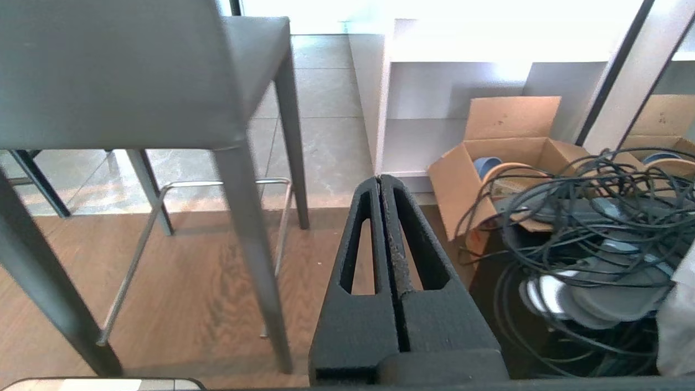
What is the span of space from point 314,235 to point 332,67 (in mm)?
1327

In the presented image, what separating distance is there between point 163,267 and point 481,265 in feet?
2.658

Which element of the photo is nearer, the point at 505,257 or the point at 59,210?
the point at 505,257

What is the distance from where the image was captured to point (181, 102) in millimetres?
360

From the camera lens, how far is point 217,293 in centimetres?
88.5

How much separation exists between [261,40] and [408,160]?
2.085ft

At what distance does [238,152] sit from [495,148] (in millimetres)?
835

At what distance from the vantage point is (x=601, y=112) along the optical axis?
95.0 centimetres

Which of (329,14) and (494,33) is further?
(329,14)

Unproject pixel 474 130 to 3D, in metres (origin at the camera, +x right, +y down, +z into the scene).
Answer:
(0.355, -0.181, 0.983)

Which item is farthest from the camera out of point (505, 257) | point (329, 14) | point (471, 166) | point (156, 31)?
point (329, 14)

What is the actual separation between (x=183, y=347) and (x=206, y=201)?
1.619 ft

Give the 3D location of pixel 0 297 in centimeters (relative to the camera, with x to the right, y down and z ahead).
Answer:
(-84.9, 24.9, 87.0)

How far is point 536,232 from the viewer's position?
0.645 metres

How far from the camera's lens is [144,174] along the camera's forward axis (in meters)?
0.891

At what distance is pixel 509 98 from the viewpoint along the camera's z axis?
93.0cm

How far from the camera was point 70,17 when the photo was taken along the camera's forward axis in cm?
30.8

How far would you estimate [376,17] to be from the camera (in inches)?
37.14

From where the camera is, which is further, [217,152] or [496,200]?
[496,200]

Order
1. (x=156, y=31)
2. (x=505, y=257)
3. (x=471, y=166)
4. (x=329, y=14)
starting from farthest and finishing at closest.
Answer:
(x=329, y=14)
(x=471, y=166)
(x=505, y=257)
(x=156, y=31)

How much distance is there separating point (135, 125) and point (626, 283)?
66.7 cm

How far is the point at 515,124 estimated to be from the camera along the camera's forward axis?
3.205ft

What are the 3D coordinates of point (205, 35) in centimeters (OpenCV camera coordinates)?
(-13.0, -14.6, 32.4)
